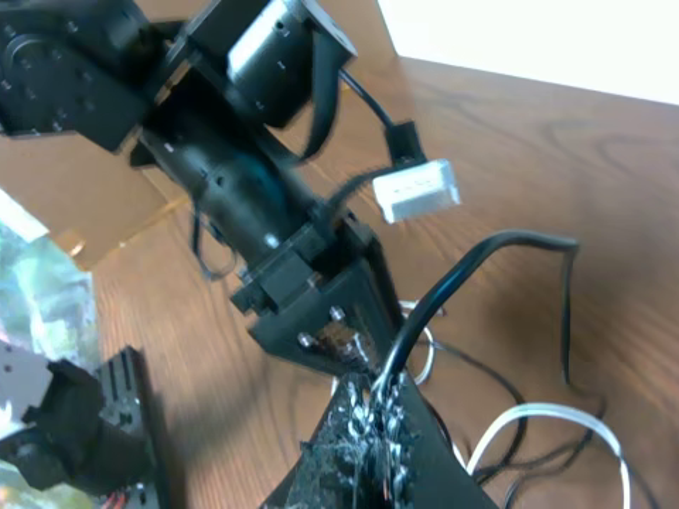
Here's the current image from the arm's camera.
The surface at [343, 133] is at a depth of thirty-four inches.
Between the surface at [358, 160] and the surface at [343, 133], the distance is five inches.
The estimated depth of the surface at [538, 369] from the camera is sixteen inches.
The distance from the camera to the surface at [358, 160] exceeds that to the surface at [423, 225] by seven inches.
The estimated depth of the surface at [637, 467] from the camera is twelve inches.
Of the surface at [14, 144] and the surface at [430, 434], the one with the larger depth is the surface at [14, 144].
